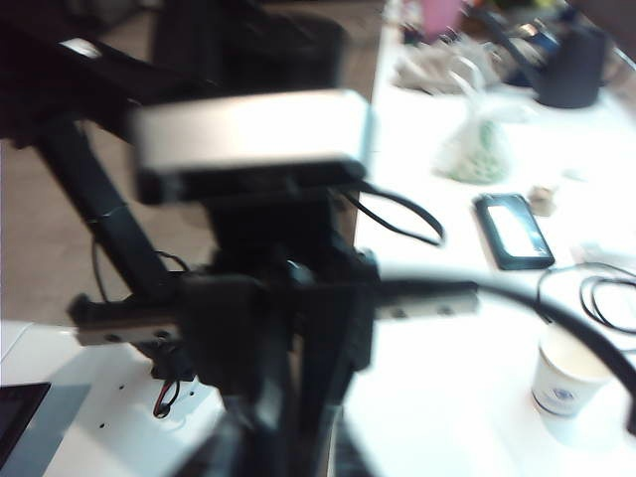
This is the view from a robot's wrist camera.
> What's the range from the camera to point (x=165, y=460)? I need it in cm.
49.5
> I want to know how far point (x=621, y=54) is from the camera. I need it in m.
1.309
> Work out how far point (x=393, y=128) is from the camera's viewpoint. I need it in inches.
42.5
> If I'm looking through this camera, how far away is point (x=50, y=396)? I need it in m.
0.564
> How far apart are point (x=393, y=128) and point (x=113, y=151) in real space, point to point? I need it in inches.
84.6
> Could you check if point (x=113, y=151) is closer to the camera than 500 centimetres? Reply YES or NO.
YES
